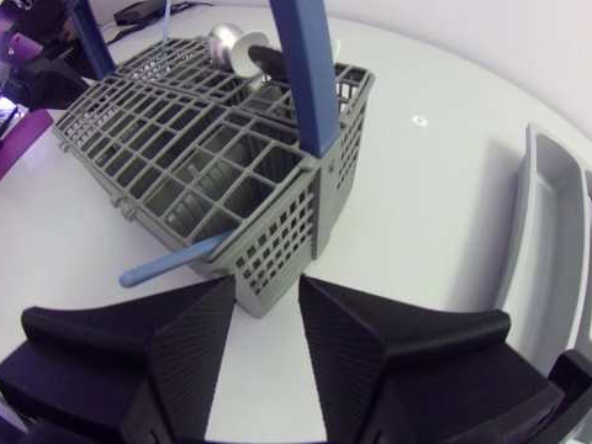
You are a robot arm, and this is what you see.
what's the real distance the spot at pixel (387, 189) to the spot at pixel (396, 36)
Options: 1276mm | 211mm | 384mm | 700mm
384mm
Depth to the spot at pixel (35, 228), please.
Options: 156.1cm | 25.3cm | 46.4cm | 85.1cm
25.3cm
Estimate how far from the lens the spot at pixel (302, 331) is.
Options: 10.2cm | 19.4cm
19.4cm
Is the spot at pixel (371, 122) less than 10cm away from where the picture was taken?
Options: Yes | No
No
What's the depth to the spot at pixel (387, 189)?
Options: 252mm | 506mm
252mm
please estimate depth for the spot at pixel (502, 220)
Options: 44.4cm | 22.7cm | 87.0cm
22.7cm
